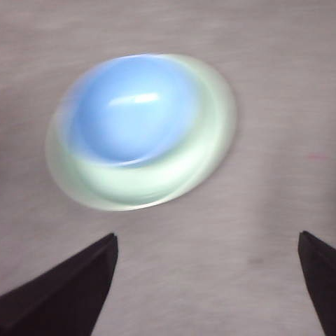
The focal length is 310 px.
fingers to the bowl at (136, 115) forward along the tool axis: 29cm
the bowl at (136, 115) L/R of the gripper: left
